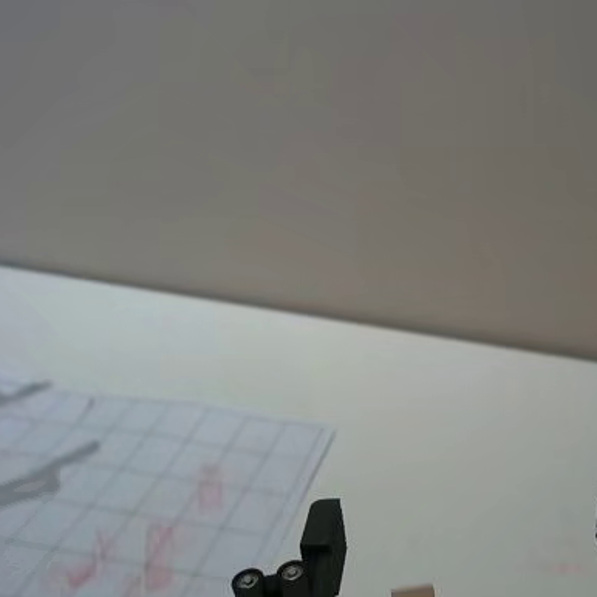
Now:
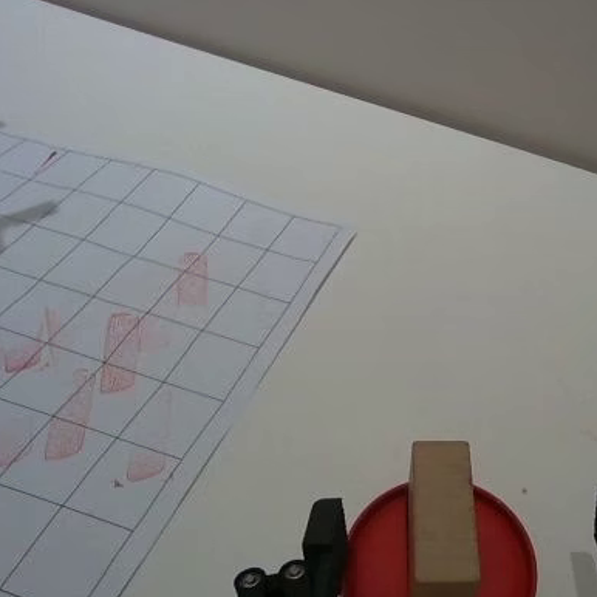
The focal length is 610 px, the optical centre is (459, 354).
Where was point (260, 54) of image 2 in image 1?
[246, 298]
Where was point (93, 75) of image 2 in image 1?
[117, 334]
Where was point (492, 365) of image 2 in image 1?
[454, 521]
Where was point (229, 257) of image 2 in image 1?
[237, 465]
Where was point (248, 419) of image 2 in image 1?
hidden
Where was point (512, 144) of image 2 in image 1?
[453, 337]
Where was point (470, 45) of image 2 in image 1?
[408, 272]
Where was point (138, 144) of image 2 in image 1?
[157, 384]
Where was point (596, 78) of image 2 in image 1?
[506, 283]
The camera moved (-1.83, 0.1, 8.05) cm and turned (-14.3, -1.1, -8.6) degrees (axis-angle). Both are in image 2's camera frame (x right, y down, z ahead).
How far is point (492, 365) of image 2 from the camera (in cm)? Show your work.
In image 1: (454, 521)
Lens distortion: small
Without the rotation = (454, 521) rotated by (14.3, 1.1, 8.6) degrees = (453, 364)
Shift in x = 453 - 492 = -39 px
Pixels from centre = 453 - 459 = -6 px
Depth = (focal length * move right - pixels from centre * move ahead) / shift = (610 * (-1.83) - (-6) * 8.05) / (-39) = (-1116.3 - (-48.3)) / (-39) = -1068 / (-39) = 27.4 cm
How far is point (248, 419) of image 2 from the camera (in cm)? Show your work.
In image 1: hidden, so can't triangulate
Estimated depth ≈ 23.6 cm
